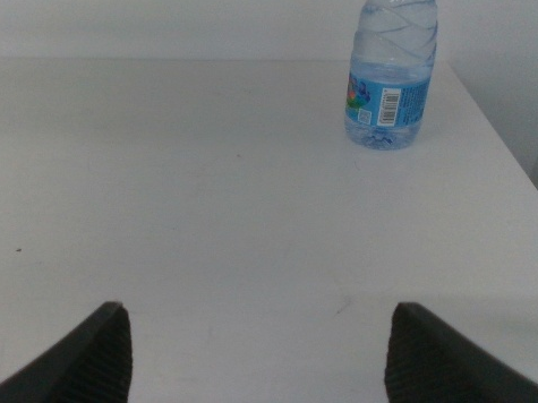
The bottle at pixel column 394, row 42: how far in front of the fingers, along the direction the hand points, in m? Close to 0.307m.
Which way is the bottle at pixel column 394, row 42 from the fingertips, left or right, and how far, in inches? 4.5in to the right.
